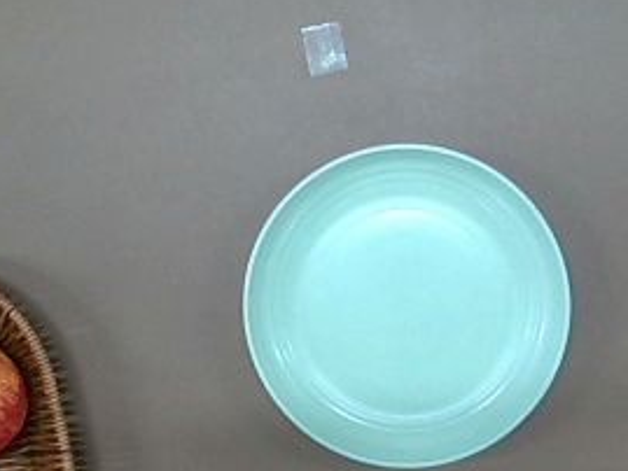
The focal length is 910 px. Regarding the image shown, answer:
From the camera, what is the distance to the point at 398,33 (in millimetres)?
566

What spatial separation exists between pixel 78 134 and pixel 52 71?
0.043m

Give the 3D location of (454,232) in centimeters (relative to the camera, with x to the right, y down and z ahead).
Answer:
(8.7, -0.2, 56.0)

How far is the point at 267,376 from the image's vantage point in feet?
1.816

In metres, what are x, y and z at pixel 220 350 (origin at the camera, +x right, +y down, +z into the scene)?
(-0.060, 0.075, 0.583)

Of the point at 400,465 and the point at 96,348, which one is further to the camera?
the point at 96,348

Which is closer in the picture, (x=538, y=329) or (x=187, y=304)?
(x=538, y=329)

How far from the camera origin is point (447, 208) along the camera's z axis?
55.9 cm

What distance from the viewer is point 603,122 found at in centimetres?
55.5

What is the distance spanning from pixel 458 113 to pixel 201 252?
18.4 centimetres

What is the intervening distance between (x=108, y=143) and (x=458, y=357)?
260mm

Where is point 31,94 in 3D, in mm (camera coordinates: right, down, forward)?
(-179, -89, 589)

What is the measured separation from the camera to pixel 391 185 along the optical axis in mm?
559

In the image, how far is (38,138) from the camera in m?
0.590

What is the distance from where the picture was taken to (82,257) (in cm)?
58.9

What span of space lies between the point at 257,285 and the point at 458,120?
0.161m

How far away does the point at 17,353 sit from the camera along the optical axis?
22.53 inches

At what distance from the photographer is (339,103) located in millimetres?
570

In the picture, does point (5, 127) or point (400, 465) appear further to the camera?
point (5, 127)

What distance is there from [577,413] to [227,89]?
30.1 centimetres

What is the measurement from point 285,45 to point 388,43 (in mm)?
64
